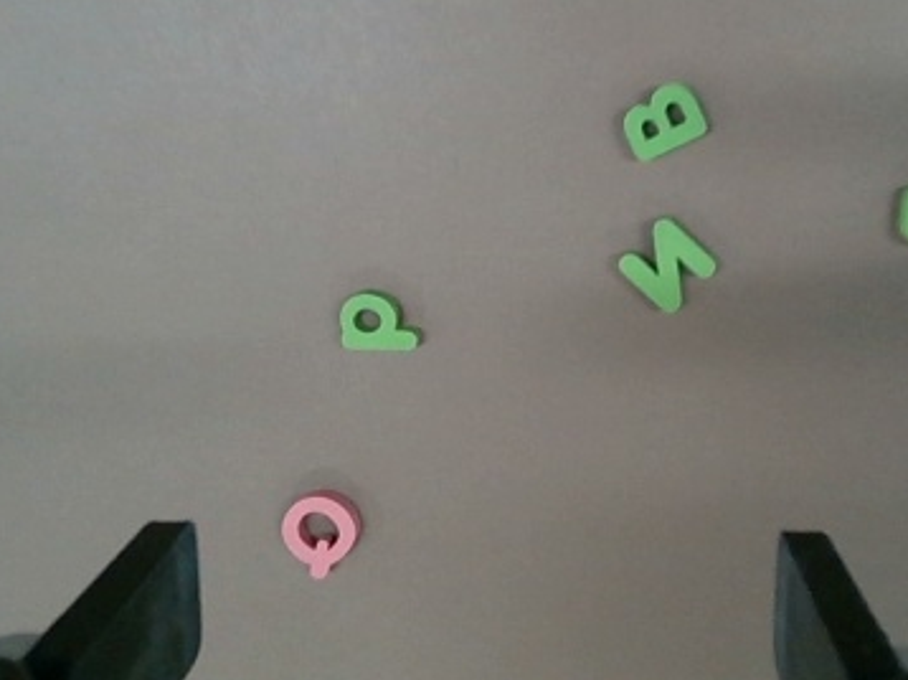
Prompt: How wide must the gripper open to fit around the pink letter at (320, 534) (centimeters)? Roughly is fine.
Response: Maybe 4 cm.

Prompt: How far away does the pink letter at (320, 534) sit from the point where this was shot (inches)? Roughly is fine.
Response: About 17 in from the camera.

